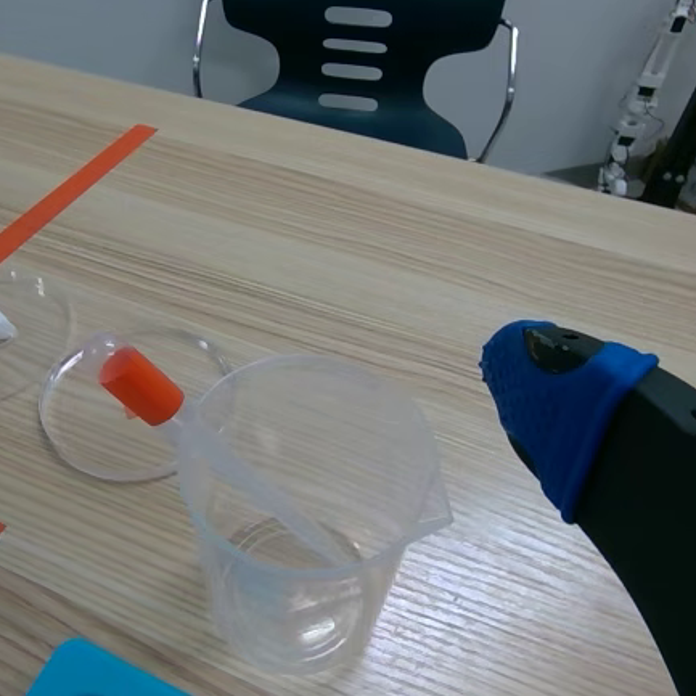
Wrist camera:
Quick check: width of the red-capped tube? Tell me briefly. roughly 1.3 centimeters
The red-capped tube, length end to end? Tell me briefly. About 2.3 centimeters.
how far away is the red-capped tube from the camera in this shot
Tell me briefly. Estimated at 16.2 centimeters.
